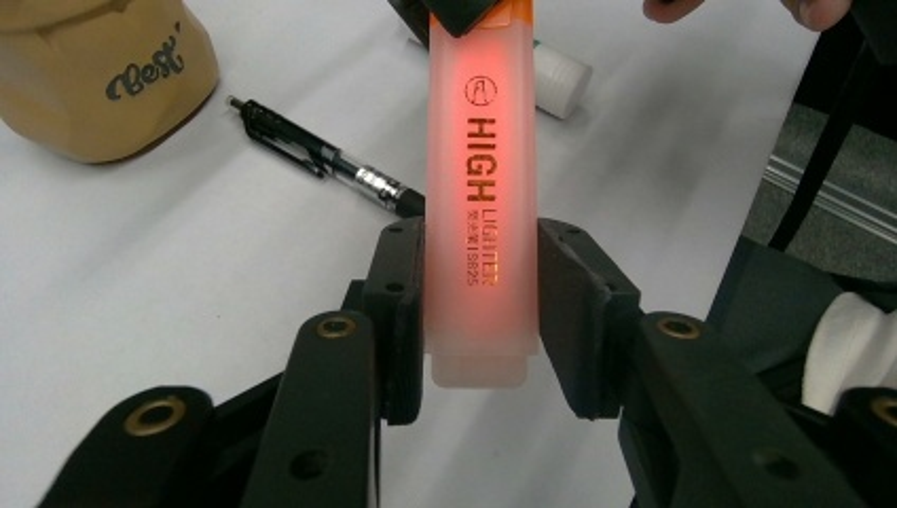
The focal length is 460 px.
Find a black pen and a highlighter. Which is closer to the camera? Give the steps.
Black pen: pixel (271, 130), depth ≈ 19.6 cm
Highlighter: pixel (481, 305), depth ≈ 9.3 cm
Depths: 9.3 < 19.6
Answer: highlighter
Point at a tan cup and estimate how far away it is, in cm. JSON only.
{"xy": [111, 66], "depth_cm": 16.4}
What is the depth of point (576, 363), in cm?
8.1
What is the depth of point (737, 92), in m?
0.24
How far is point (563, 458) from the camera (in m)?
0.15
